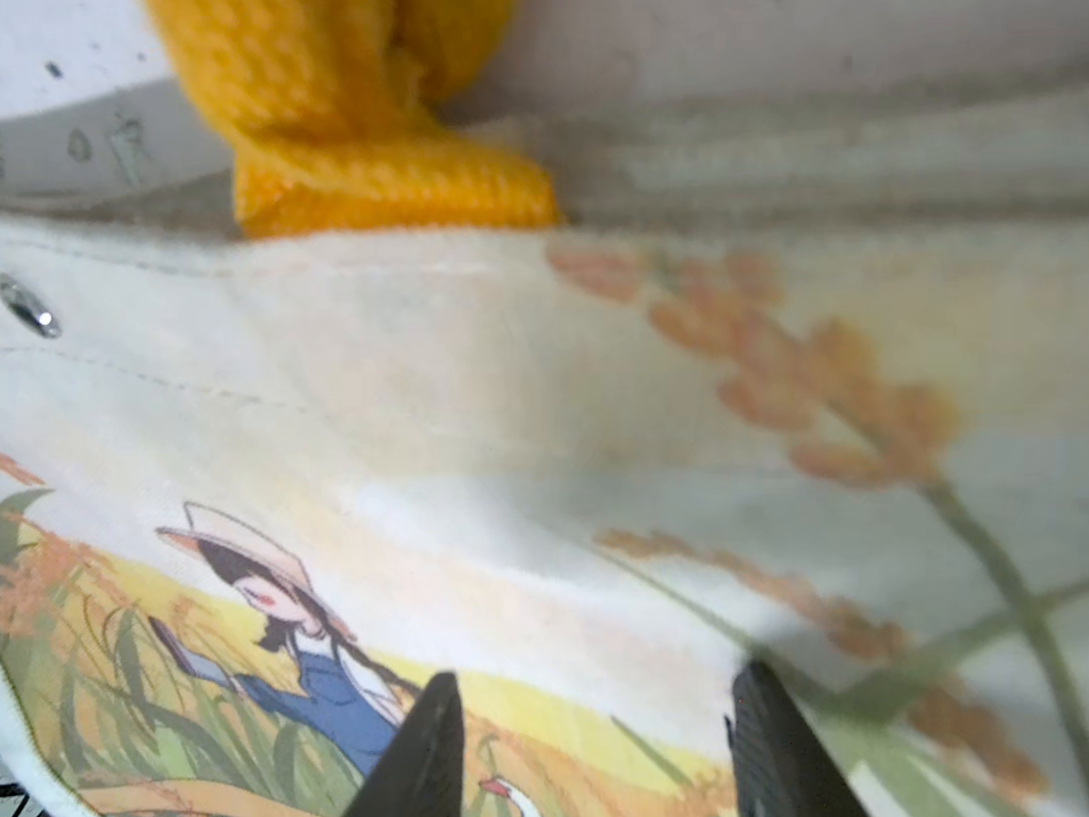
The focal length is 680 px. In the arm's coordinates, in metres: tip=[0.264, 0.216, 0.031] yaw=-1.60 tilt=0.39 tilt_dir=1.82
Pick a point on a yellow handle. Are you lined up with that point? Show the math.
Yellow handle: at (320, 30)
Going straight down, the gripper lands at: (622, 641)
Error right in the image ≈ -0.018 m
Error up in the image ≈ 0.083 m
Image right, in the arm's axes = (cos(yaw), sin(yaw)) = (cos(-1.60), sin(-1.60)) = (-0.029, -1.000)
Image up, in the arm's axes = (-sin(yaw), cos(yaw)) = (1.000, -0.029)
Move = error right · image right + error up · image up = -0.018 · (-0.029, -1.000) + 0.083 · (1.000, -0.029) = (0.084, 0.016) m
Target = tip + move = (0.264, 0.216) + (0.084, 0.016) = (0.348, 0.232) m
Distance to move = √(0.084² + 0.016²) = 0.086 m
Lined up (within 0.02 m)? 0.086 ≥ 0.02, so no
